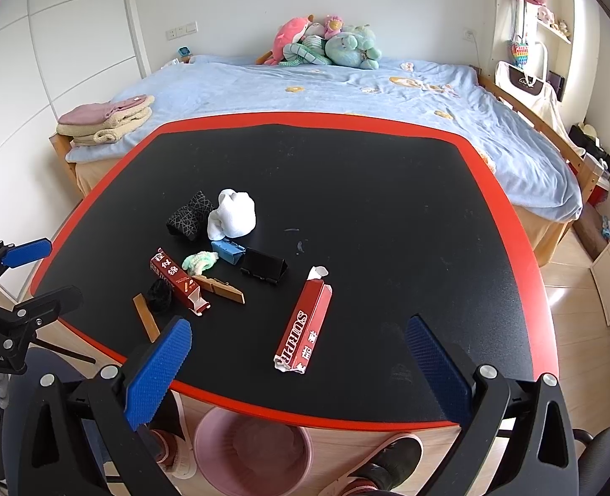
(1) How much distance separates the camera from the surface at (403, 376)?
(A) 18 cm (B) 9 cm (C) 2 cm (D) 5 cm
Solution: A
(2) How much distance separates the camera from the crumpled green-white paper ball at (200, 261)?
(A) 3 cm (B) 12 cm (C) 23 cm (D) 6 cm
Solution: C
(3) How much distance separates the camera from the pink bin at (253, 456)?
(A) 177 cm (B) 89 cm (C) 44 cm (D) 354 cm
Solution: C
(4) How much distance separates the camera from the bed at (339, 95)?
(A) 74 cm (B) 26 cm (C) 126 cm (D) 44 cm
Solution: A
(5) How much distance separates the camera from the surface at (383, 351)?
(A) 5 cm (B) 19 cm (C) 13 cm (D) 8 cm
Solution: B
(6) How much distance separates the camera from the surface at (428, 71)?
(A) 106 cm (B) 203 cm
Solution: A
(7) Tell me if the surface at (130, 344) is nearer to the camera than 9 cm.
(A) No (B) Yes
Solution: A
(8) Find the distance between the crumpled green-white paper ball at (200, 261) and the bed at (339, 95).
(A) 159 cm (B) 76 cm (C) 701 cm (D) 334 cm
Solution: B
